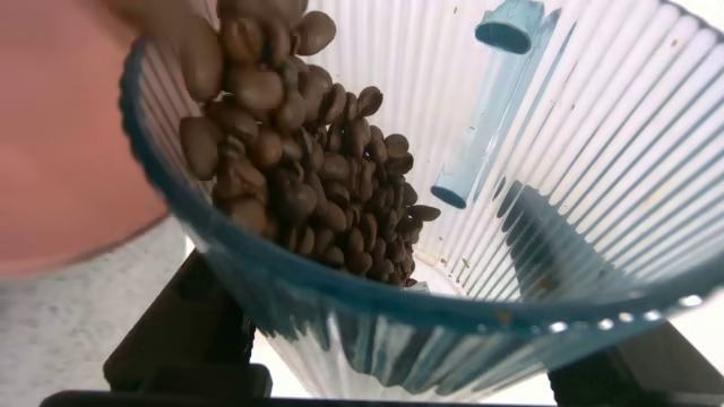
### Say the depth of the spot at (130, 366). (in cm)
6.4 centimeters.

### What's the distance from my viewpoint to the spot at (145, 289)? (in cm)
Estimated at 22.9 centimeters.

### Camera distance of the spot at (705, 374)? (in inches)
Estimated at 2.6 inches.

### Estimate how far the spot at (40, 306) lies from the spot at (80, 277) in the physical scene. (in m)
Just about 0.021 meters.

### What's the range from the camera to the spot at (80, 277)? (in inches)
Approximately 6.6 inches.

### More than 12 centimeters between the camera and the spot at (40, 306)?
Yes

